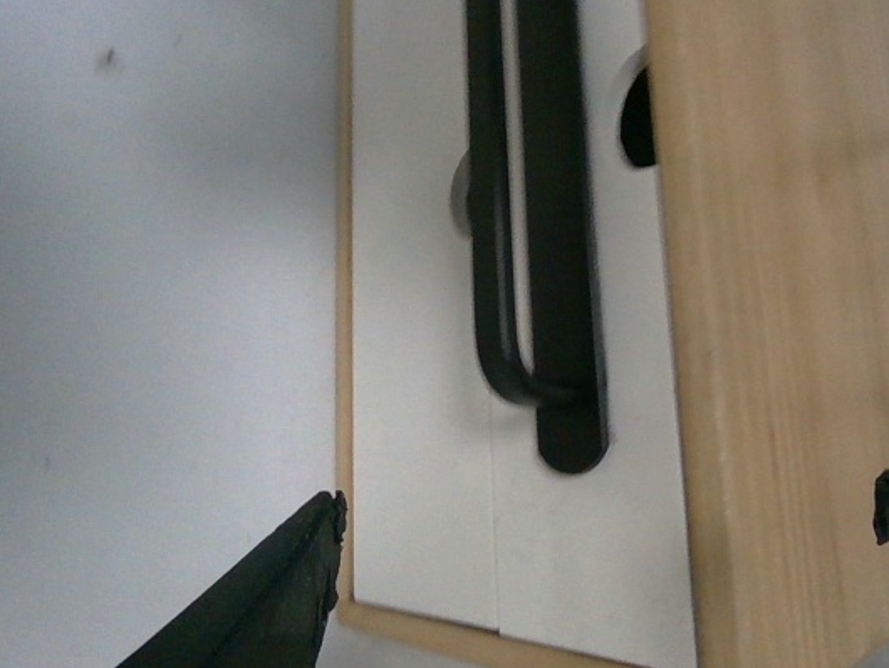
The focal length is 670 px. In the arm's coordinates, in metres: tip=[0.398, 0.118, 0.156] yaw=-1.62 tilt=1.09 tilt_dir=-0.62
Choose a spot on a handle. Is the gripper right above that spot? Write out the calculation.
Handle: at (534, 187)
Where the gripper would land: (110, 529)
Error right in the picture ≈ 0.052 m
Error up in the picture ≈ 0.103 m
Picture right, in the arm's axes = (cos(yaw), sin(yaw)) = (cos(-1.62), sin(-1.62)) = (-0.049, -0.999)
Picture up, in the arm's axes = (-sin(yaw), cos(yaw)) = (0.999, -0.049)
Move = error right * picture right + error up * picture up = 0.052 * (-0.049, -0.999) + 0.103 * (0.999, -0.049) = (0.100, -0.057) m
New position = tip + move = (0.398, 0.118) + (0.100, -0.057) = (0.498, 0.061) m
Distance to move = sqrt(0.100^2 + (-0.057)^2) = 0.115 m
Lined up (within 0.02 m)? 0.115 >= 0.02, so no
